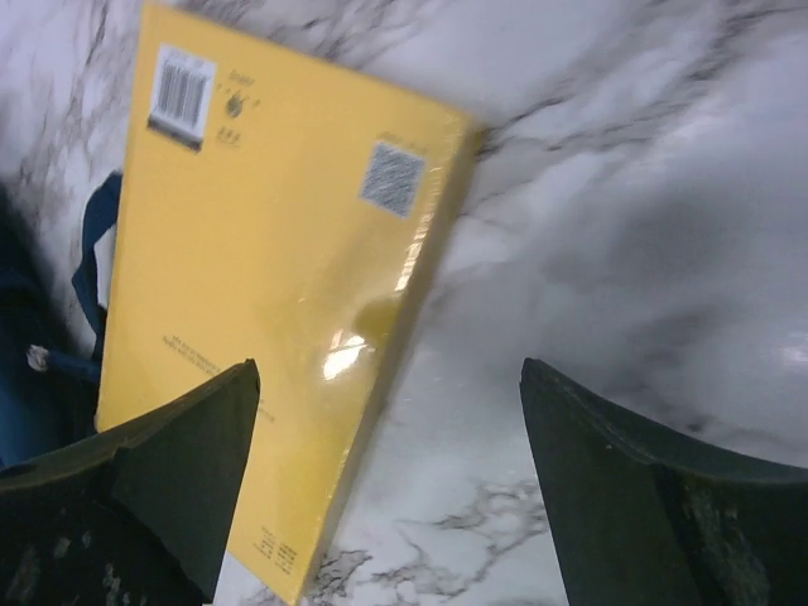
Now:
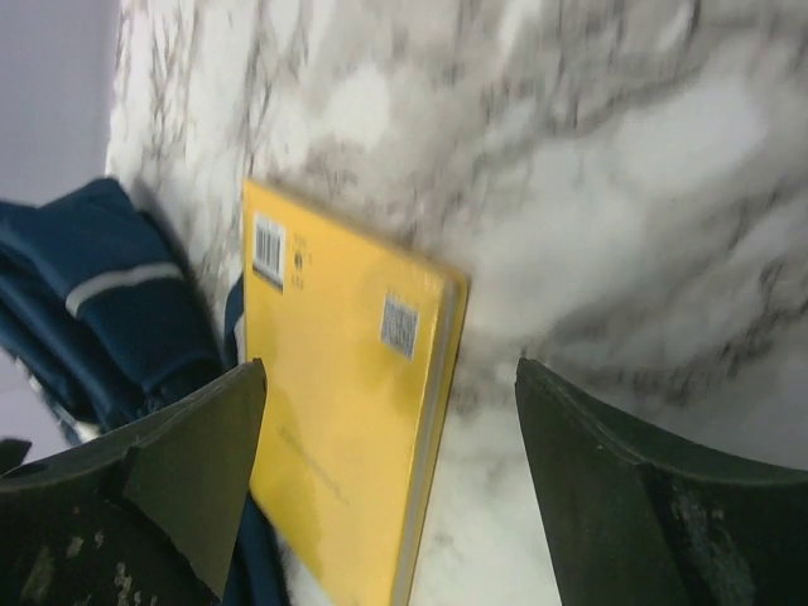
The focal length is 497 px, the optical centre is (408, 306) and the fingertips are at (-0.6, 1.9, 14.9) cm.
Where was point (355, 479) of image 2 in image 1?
[287, 388]
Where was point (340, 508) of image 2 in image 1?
[261, 424]
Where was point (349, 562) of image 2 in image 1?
[269, 491]
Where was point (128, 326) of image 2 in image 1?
out of view
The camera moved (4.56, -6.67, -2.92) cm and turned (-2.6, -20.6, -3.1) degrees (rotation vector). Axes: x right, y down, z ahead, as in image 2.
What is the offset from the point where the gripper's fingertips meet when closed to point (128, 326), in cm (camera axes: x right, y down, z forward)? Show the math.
In image 1: out of view, so can't triangulate
Depth ~ 32.3 cm
Right of the camera ~ -18.4 cm
Down from the camera ~ 1.3 cm
From the fingertips = (right, down, depth) - fingertips = (-18.4, 1.3, 32.3) - (-0.6, 1.9, 14.9) = (-17.8, -0.6, 17.4) cm
Between the fingers? no
